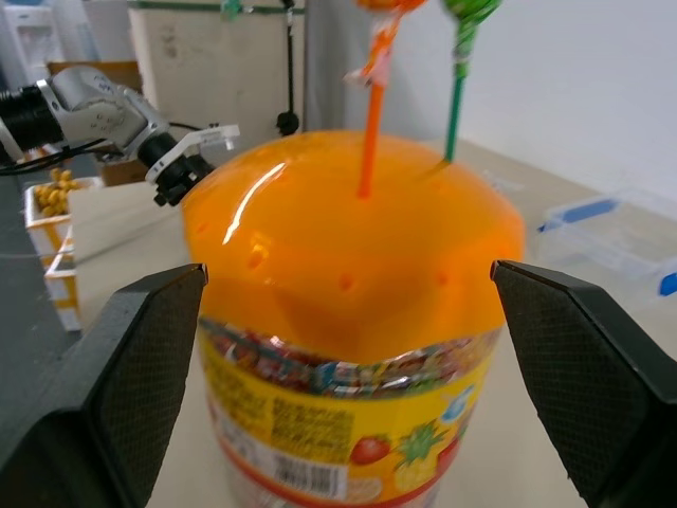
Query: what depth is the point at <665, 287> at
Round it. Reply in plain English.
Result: About 15 inches from the camera.
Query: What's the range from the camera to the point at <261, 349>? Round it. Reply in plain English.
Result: The point at <261, 349> sits about 5 inches away.
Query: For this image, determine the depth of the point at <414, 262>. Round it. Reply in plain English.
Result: It's about 4 inches away.
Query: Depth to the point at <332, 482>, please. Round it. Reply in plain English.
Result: Maybe 6 inches.
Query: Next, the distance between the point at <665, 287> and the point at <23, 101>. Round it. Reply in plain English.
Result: roughly 24 inches
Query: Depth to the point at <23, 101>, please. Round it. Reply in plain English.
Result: Roughly 14 inches.
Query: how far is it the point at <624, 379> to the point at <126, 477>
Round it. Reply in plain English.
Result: I get 3 inches.
